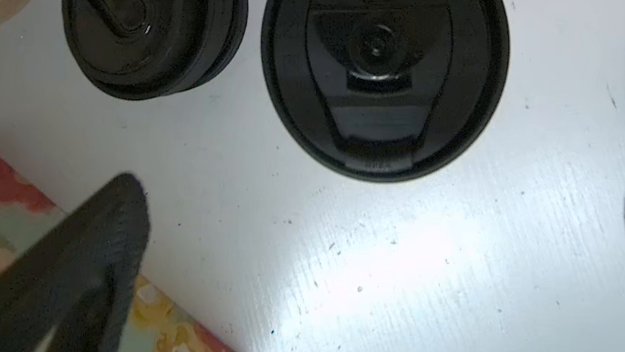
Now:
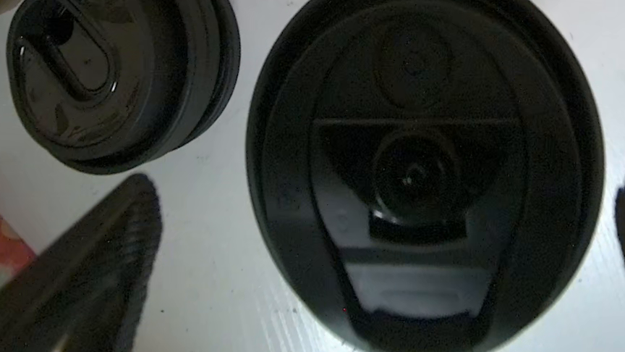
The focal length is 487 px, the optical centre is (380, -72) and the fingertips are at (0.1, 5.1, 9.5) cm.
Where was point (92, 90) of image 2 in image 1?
[130, 30]
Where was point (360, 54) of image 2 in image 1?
out of view
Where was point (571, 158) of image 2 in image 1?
[482, 33]
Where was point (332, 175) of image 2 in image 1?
[321, 48]
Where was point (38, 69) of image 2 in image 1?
[87, 13]
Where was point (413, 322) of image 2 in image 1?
[374, 143]
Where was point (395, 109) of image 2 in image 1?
[364, 3]
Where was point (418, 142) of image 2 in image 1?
[379, 24]
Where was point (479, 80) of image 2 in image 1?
out of view
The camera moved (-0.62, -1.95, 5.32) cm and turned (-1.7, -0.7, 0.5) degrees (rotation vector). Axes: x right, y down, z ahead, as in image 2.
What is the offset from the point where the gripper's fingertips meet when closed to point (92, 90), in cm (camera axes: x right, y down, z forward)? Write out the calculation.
Match in image 1: (130, 30)
Lens distortion: small
With the camera's turn undone = (130, 30) rotated by (1.7, 0.7, -0.5) degrees = (140, 17)
Parallax in y = 17 − 90 = -73 px
Pixels from centre = 17 − (-72) = 89 px
Depth = (focal length × move down − pixels from centre × move ahead) / parallax = (487 × (-1.95) − 89 × 5.32) / (-73) = (-949.65 − 473.48) / (-73) = -1423.13 / (-73) = 19.5 cm
Right of the camera ≈ -11.6 cm
Down from the camera ≈ 6.1 cm
From the fingertips = (right, down, depth) − fingertips = (-11.6, 6.1, 19.5) − (0.1, 5.1, 9.5) = (-11.7, 1.0, 10.0) cm
Between the fingers? no
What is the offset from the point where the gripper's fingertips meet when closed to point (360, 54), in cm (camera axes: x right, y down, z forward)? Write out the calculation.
Match in image 1: out of view, so can't triangulate
Depth by eye ≈ 11.3 cm
Right of the camera ≈ -0.5 cm
Down from the camera ≈ 2.7 cm
From the fingertips = (right, down, depth) − fingertips = (-0.5, 2.7, 11.3) − (0.1, 5.1, 9.5) = (-0.6, -2.4, 1.8) cm
Between the fingers? no
